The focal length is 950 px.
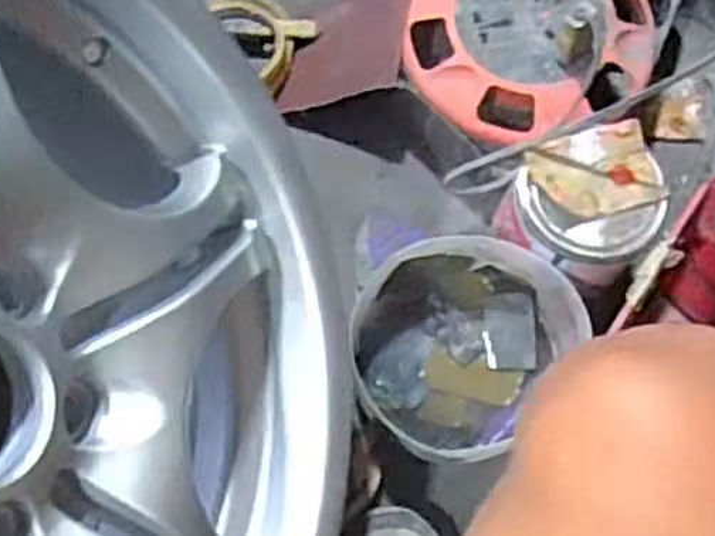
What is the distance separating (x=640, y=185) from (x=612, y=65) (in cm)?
12.3

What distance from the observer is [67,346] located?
0.46 metres

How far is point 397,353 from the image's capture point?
0.70 meters

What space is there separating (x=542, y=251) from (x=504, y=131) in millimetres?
105

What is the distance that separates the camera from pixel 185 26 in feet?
1.64

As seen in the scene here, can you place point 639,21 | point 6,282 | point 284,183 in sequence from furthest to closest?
point 639,21, point 284,183, point 6,282

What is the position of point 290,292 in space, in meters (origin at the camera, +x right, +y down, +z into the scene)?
(-0.041, 0.015, 0.573)

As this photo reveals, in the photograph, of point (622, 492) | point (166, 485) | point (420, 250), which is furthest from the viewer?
point (420, 250)

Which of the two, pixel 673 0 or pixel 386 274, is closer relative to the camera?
pixel 386 274

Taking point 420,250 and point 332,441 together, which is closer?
point 332,441

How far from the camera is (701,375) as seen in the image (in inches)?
10.89

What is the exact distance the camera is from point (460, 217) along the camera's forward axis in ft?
2.55

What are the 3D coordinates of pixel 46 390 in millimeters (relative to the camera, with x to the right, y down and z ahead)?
(-144, 57, 438)

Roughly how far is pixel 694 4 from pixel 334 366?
0.51 metres

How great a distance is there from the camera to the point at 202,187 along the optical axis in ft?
1.71

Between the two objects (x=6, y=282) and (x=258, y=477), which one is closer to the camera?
(x=6, y=282)

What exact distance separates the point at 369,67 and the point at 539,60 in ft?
0.43

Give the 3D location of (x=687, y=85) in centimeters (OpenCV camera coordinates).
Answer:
(27.9, -15.4, 80.9)

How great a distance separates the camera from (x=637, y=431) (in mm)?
271

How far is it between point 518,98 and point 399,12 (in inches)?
4.77

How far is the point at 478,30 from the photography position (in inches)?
28.74

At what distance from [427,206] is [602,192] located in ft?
0.58

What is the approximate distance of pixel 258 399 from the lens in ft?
1.90
